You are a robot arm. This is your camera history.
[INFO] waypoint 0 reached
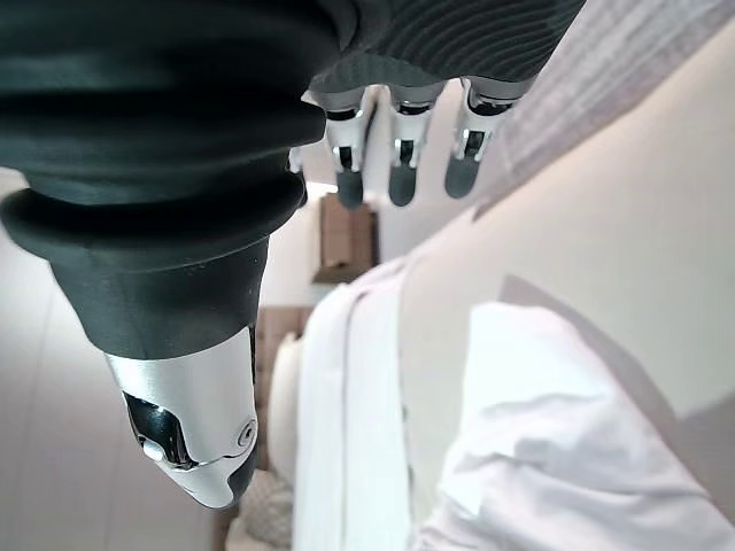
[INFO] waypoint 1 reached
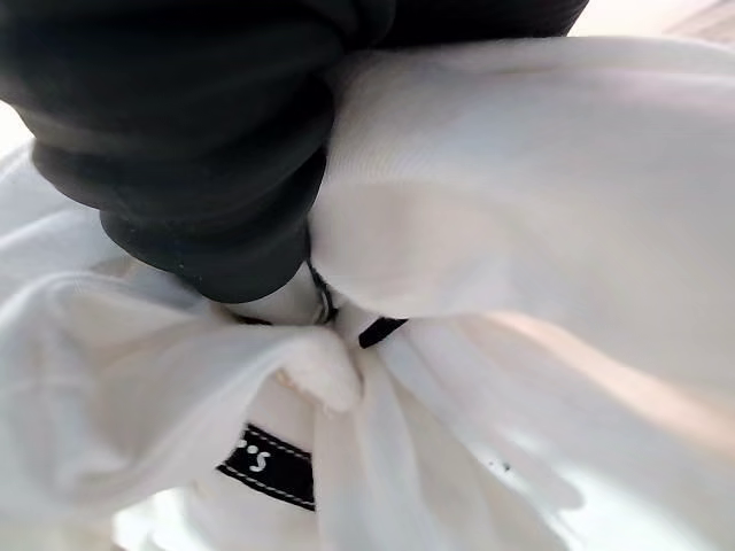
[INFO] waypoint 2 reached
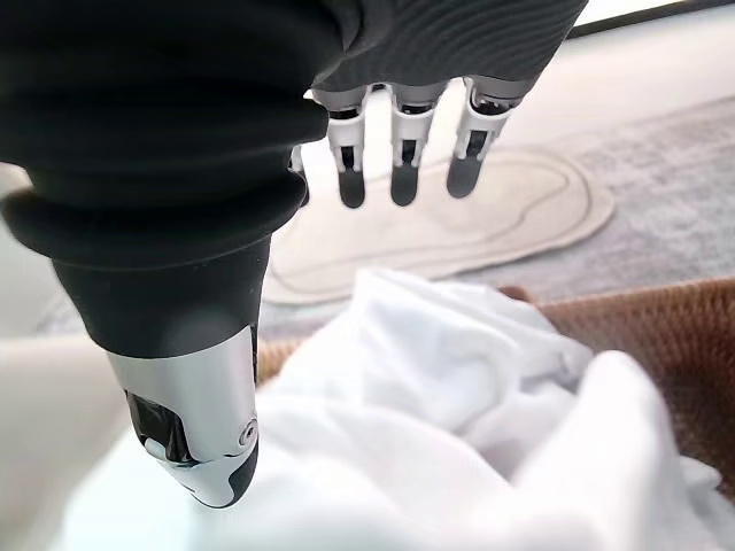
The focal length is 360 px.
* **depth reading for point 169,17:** 1.9 in
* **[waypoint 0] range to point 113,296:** 2.6 in
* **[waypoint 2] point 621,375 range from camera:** 6.2 in
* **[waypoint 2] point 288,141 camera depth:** 2.6 in
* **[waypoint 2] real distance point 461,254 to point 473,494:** 25.1 in
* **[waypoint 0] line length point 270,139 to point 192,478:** 3.8 in
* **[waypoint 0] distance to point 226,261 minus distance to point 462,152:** -3.4 in
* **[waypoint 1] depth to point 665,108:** 2.7 in
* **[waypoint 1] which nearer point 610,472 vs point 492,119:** point 492,119
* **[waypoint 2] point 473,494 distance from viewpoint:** 4.8 in
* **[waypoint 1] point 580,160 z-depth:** 2.9 in
